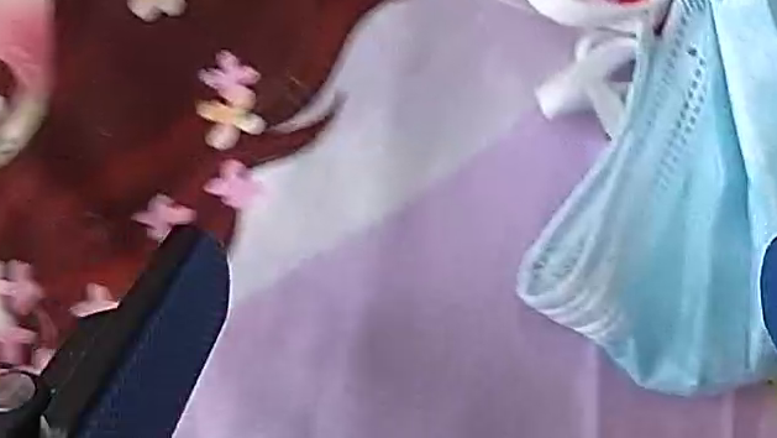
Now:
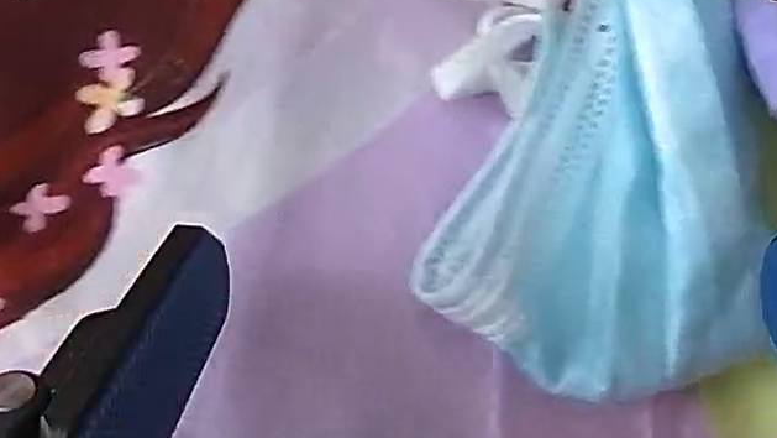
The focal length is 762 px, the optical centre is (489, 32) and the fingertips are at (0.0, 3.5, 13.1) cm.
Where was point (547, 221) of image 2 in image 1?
[643, 230]
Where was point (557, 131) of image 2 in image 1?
[652, 147]
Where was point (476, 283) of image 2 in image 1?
[580, 287]
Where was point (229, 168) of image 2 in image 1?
[347, 181]
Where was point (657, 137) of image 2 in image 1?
[746, 152]
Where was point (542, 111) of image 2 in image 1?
[639, 128]
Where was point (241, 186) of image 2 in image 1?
[359, 198]
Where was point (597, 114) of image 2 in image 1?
[687, 131]
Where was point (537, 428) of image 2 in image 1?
[630, 422]
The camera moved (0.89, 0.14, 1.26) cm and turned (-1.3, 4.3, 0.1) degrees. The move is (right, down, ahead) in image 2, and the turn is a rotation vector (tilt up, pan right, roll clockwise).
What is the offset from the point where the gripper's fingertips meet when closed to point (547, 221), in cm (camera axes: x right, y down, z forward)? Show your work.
In image 1: (643, 230)
Lens distortion: too large to triangulate
Estimated depth: about 12.5 cm
Right of the camera = (x - centre x) * depth / focal length = (547 - 489) * 12.5 / 762 = 1.0 cm
Down from the camera = (y - centre y) * depth / focal length = (221 - 32) * 12.5 / 762 = 3.1 cm
From the fingertips = (right, down, depth) - fingertips = (1.0, 3.1, 12.5) - (0.0, 3.5, 13.1) = (1.0, -0.4, -0.6) cm
If I closed now, would that point be between the fingertips? yes
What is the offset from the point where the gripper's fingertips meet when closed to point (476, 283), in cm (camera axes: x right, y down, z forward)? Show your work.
In image 1: (580, 287)
Lens distortion: too large to triangulate
Estimated depth: about 12.3 cm
Right of the camera = (x - centre x) * depth / focal length = (476 - 489) * 12.3 / 762 = -0.2 cm
Down from the camera = (y - centre y) * depth / focal length = (283 - 32) * 12.3 / 762 = 4.1 cm
From the fingertips = (right, down, depth) - fingertips = (-0.2, 4.1, 12.3) - (0.0, 3.5, 13.1) = (-0.2, 0.6, -0.8) cm
If I closed now, would that point be between the fingertips? yes
